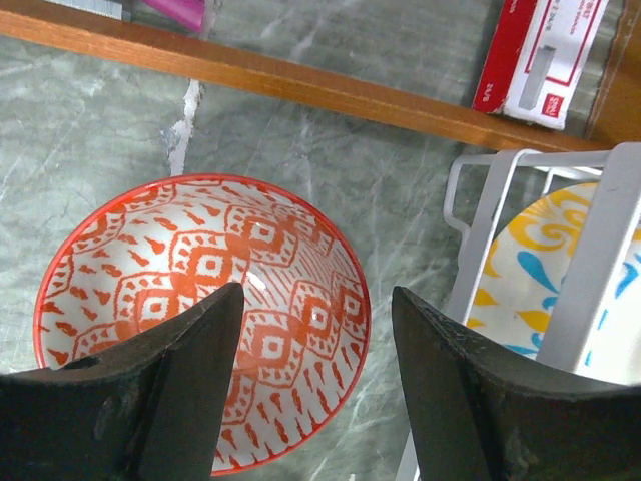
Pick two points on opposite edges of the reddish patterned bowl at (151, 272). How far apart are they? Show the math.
Real size ~ 11.6 cm
Opposite edges: (79, 225), (350, 395)
Size in the image = sqrt((350 - 79)**2 + (395 - 225)**2) = 320 px
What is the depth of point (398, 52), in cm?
18.8
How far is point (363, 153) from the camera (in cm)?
19.6
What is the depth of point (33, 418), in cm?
4.6
